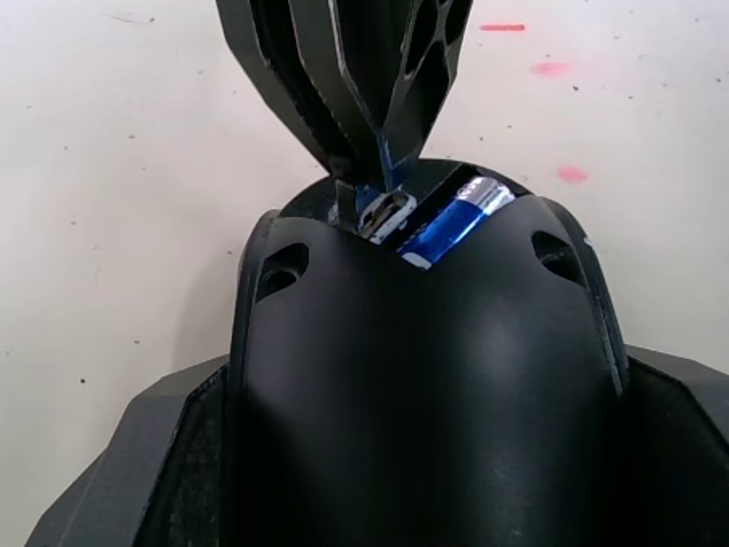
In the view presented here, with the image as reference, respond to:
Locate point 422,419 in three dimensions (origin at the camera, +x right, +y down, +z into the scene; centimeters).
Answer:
(0.7, 1.8, 7.9)

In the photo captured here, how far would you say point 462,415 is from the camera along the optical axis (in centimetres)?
7.9

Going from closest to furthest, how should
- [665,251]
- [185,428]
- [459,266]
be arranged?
[185,428]
[459,266]
[665,251]

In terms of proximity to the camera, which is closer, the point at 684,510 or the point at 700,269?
the point at 684,510

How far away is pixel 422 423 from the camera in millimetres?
78

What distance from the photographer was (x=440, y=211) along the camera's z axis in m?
0.100

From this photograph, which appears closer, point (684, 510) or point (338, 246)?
point (684, 510)

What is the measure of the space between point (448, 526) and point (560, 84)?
4.58 inches

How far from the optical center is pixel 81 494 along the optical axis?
0.060m

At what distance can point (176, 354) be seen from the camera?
0.115m

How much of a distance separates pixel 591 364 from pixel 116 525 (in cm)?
6.3

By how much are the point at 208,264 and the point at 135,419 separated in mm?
60

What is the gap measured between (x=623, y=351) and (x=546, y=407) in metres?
0.019

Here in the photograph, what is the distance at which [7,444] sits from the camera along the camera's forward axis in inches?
4.17

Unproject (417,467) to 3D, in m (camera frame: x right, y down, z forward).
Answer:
(0.006, 0.024, 0.076)

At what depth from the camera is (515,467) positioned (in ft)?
0.248

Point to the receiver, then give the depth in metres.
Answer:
(383, 209), 0.101 metres

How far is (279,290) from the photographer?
0.096m
